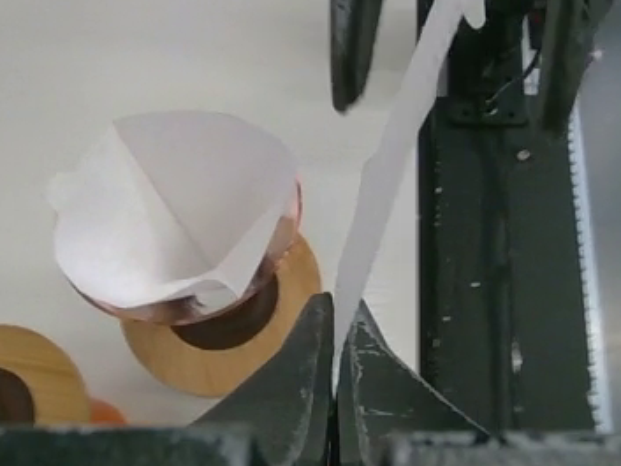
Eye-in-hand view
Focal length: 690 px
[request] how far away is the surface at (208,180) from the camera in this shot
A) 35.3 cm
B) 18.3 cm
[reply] A) 35.3 cm
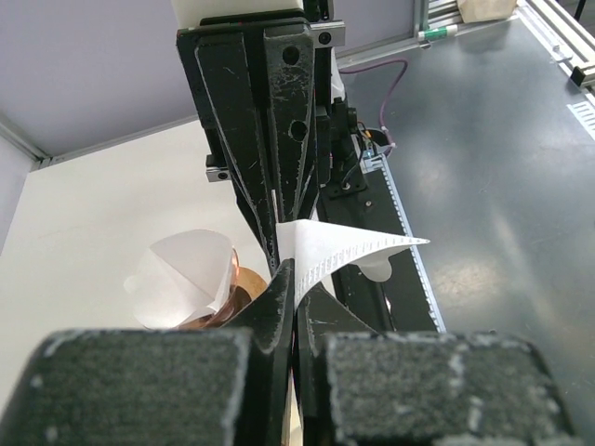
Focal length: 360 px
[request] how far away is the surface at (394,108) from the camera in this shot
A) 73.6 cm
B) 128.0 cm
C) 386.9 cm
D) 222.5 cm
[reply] A) 73.6 cm
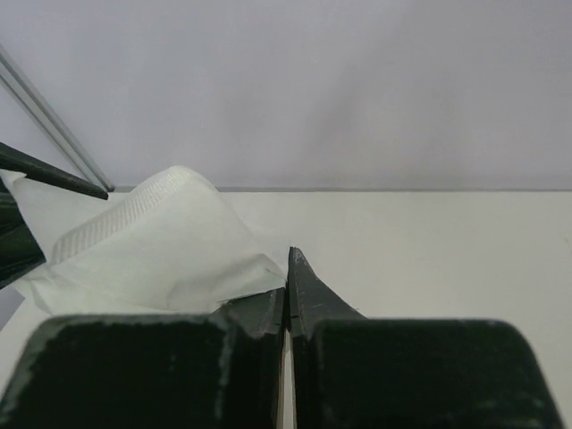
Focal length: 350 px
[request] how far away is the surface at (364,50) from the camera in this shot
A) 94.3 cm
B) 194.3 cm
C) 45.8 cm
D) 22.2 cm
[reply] C) 45.8 cm
